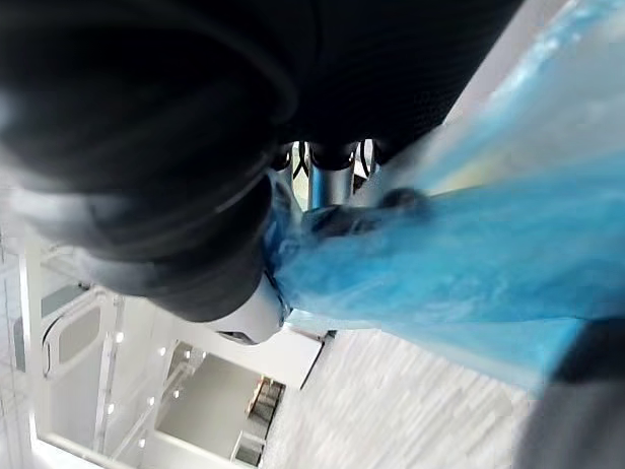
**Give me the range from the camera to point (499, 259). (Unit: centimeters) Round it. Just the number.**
8

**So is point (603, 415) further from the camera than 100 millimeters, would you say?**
no

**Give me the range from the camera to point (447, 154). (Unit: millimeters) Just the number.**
90

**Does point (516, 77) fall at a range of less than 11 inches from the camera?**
yes

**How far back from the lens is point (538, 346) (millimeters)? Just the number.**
81

